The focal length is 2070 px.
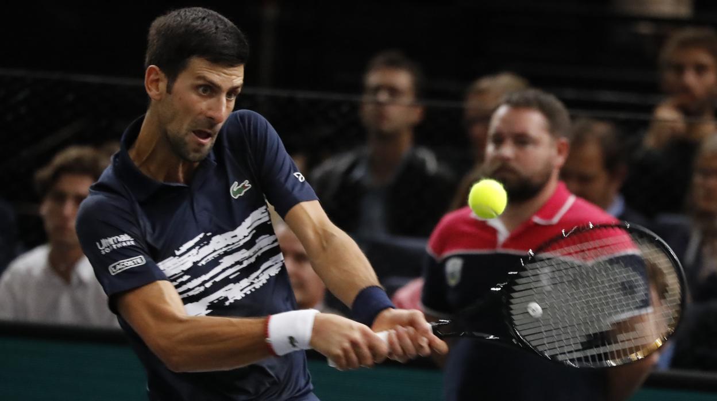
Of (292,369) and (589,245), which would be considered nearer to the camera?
(292,369)

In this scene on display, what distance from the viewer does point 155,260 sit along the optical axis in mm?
5711

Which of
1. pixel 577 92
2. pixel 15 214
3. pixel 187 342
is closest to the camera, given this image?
pixel 187 342

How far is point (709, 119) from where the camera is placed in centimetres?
967

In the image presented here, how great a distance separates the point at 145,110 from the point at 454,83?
235 inches

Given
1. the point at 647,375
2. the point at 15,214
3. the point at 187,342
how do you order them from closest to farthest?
the point at 187,342 < the point at 647,375 < the point at 15,214

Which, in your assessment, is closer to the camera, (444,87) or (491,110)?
(491,110)

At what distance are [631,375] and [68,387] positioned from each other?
9.49 feet

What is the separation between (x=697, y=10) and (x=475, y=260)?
929 cm

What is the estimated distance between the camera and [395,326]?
17.2 feet

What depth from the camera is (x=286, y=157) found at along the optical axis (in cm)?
605

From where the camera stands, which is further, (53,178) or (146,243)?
(53,178)

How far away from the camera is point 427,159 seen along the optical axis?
9.91m

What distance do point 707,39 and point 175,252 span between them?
620cm

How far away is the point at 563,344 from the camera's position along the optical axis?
6535mm

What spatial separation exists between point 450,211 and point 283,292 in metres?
3.37

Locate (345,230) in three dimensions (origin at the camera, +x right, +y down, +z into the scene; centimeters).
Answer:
(-6, 14, 956)

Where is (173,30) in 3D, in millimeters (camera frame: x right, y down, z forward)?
(-493, -455, 5531)

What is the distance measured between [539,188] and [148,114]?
237 cm

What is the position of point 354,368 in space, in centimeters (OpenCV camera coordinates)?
(-1, 42, 514)

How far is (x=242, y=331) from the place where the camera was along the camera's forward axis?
17.1 ft

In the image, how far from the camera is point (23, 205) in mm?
9523

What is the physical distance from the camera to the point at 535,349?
6078 millimetres
